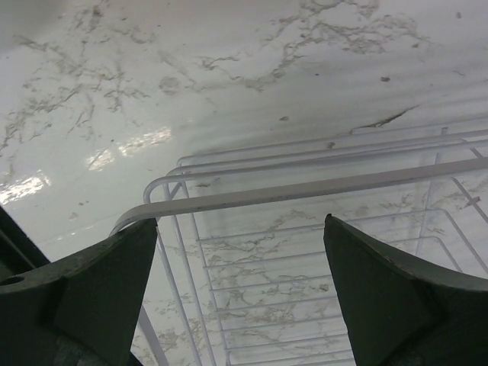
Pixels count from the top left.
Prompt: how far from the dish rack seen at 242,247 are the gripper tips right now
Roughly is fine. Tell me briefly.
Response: That's about 5 inches.

